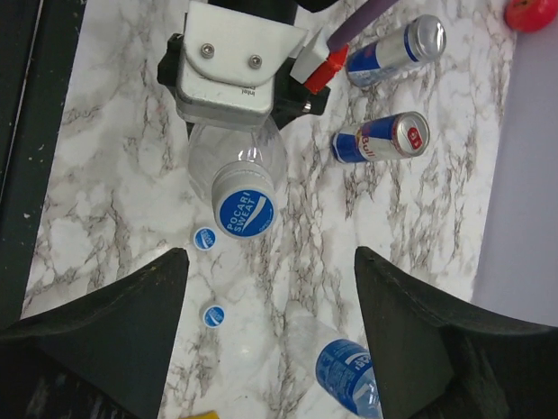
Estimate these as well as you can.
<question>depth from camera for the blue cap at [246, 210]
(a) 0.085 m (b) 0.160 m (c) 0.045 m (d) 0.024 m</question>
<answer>(b)</answer>
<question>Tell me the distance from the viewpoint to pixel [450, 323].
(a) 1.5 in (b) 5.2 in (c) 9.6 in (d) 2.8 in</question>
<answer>(d)</answer>
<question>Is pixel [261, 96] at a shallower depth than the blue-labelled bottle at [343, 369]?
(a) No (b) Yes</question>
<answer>(b)</answer>
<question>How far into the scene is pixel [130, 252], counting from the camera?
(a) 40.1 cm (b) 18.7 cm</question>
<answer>(a)</answer>
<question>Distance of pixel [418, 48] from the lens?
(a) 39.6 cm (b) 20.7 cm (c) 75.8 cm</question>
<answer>(a)</answer>
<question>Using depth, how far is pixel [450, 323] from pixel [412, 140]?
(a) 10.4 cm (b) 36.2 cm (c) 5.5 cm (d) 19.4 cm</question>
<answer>(b)</answer>
